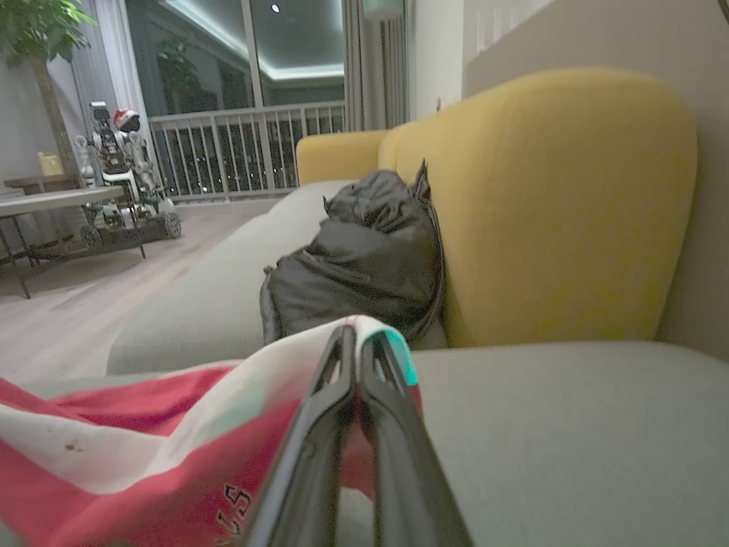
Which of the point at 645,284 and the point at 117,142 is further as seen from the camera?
the point at 117,142

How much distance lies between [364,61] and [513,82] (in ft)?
10.36

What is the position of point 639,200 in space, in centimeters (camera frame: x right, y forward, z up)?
(34.3, 47.9, 9.1)

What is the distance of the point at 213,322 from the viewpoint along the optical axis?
59.7cm

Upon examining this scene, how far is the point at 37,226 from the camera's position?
8.337 ft

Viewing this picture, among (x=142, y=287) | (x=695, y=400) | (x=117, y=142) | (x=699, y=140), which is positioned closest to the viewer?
(x=695, y=400)

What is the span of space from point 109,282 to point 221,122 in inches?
86.65

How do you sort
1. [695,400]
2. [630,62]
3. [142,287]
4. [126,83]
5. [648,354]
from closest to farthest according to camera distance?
[695,400] < [648,354] < [630,62] < [142,287] < [126,83]

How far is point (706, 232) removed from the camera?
487 millimetres

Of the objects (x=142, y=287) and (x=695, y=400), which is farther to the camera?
(x=142, y=287)

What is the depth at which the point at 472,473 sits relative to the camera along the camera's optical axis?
0.26 metres

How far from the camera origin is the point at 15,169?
255.4cm

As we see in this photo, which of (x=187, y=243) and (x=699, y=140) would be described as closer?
(x=699, y=140)

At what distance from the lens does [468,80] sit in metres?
1.64

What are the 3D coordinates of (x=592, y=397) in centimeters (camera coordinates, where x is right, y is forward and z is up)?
(20.3, 34.1, -11.0)

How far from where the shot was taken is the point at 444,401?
0.34m

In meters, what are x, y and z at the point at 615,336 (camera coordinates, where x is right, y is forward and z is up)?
(0.350, 0.537, -0.088)

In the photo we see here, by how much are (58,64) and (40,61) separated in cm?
21.6

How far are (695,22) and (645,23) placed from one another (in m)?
0.11

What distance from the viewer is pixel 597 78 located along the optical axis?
1.558 ft

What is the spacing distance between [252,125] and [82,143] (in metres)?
1.50

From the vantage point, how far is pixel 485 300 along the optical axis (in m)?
0.55

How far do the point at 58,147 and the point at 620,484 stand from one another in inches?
150.17
